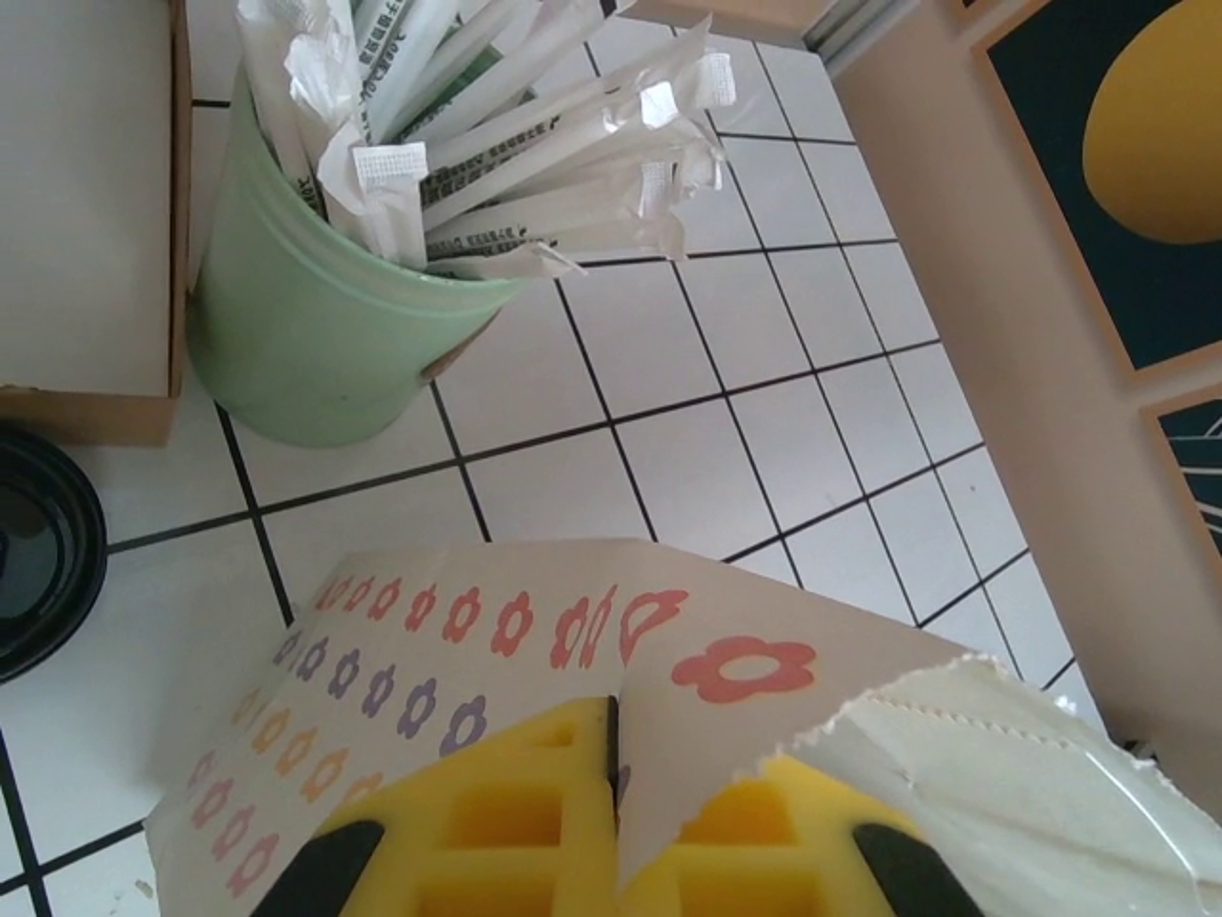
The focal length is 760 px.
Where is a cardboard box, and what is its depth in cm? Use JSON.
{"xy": [62, 415], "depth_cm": 26.0}
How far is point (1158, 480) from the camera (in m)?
0.630
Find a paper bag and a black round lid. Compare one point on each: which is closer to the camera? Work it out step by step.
Paper bag: at (757, 682), depth ≈ 7.2 cm
Black round lid: at (52, 526), depth ≈ 26.1 cm
Depths: 7.2 < 26.1
Closer: paper bag
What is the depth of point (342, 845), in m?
0.061
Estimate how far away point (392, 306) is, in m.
0.229
